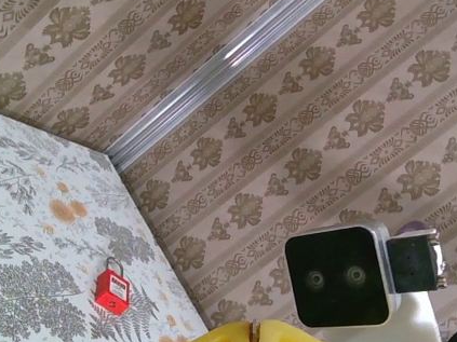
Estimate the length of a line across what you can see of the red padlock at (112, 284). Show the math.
Physical size ~ 4.0 cm
Edges: (98, 283), (129, 287)
Apparent size = sqrt((129 - 98)**2 + (287 - 283)**2) = 31 px
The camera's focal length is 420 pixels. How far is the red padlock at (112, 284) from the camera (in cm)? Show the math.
Depth = focal length * physical size / apparent size = 420 * 4.0 / 31 = 54.2 cm
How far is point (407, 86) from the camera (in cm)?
71.8
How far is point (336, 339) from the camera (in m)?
0.19
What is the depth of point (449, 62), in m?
0.70
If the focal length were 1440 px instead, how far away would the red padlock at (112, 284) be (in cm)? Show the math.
Depth = focal length * physical size / apparent size = 1440 * 4.0 / 31 = 185.8 cm
